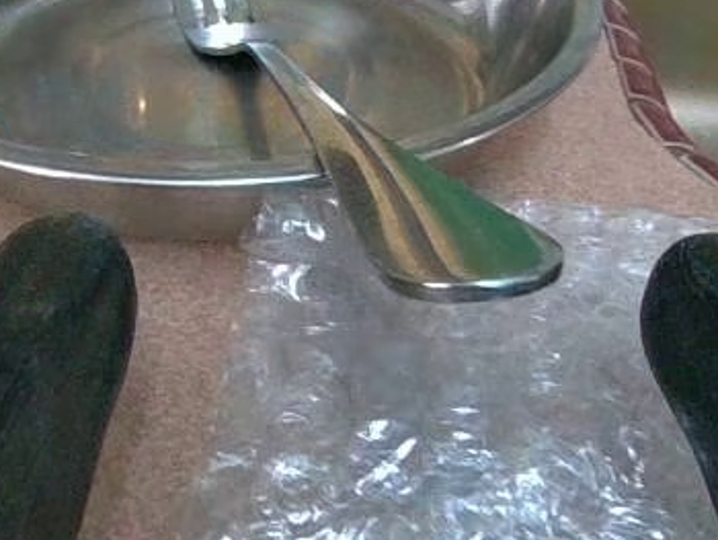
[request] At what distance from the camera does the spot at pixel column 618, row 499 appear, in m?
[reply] ~0.101 meters.
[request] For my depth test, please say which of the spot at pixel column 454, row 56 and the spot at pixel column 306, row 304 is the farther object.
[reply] The spot at pixel column 454, row 56.
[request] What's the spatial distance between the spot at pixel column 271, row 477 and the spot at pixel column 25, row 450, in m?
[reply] ~0.037 meters.
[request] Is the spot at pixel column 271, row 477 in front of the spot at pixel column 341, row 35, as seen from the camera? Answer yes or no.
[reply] Yes.
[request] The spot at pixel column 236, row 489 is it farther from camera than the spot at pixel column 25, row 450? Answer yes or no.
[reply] Yes.
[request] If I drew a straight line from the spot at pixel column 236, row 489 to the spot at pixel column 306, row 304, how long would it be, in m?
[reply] ~0.031 meters.
